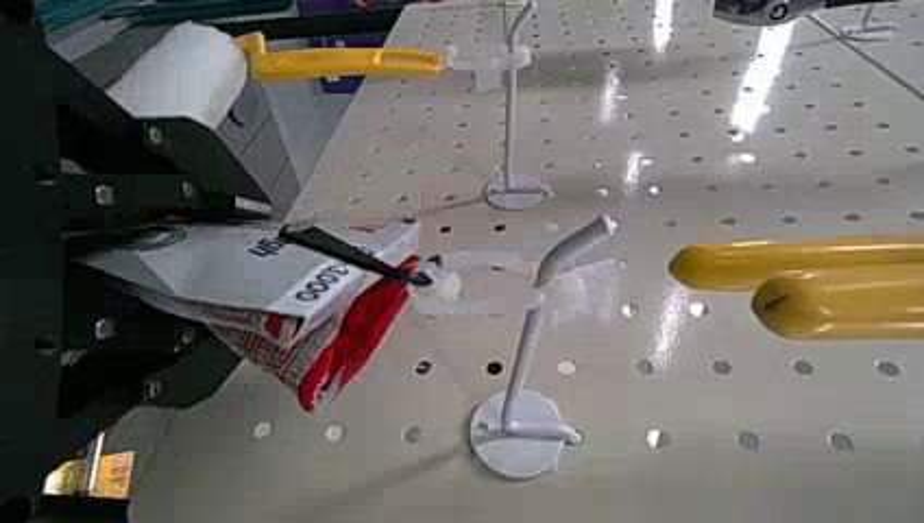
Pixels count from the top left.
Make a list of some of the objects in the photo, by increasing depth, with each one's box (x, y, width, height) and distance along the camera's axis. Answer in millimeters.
1. yellow handled tool: [752, 264, 172, 76], 74 mm
2. yellow handled tool: [669, 235, 255, 55], 111 mm
3. white metal hook: [471, 216, 146, 263], 165 mm
4. yellow handled tool: [235, 33, 212, 50], 219 mm
5. white paint roller: [107, 22, 141, 107], 226 mm
6. white metal hook: [484, 0, 70, 209], 270 mm
7. white pegboard: [133, 0, 791, 523], 314 mm
8. white metal hook: [841, 4, 57, 37], 381 mm

